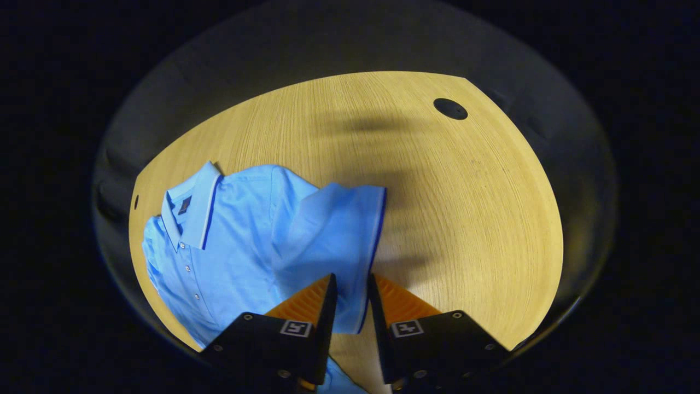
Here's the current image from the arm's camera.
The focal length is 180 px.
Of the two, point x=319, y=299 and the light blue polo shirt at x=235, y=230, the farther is the light blue polo shirt at x=235, y=230.
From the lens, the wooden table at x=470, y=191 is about 6.0 inches away.
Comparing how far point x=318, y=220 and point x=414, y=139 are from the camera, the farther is point x=414, y=139.
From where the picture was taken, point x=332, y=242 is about 5.8 inches away.
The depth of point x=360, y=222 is 5.9 inches.
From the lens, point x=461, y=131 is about 7.0 inches away.
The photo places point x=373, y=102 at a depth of 7.9 inches.
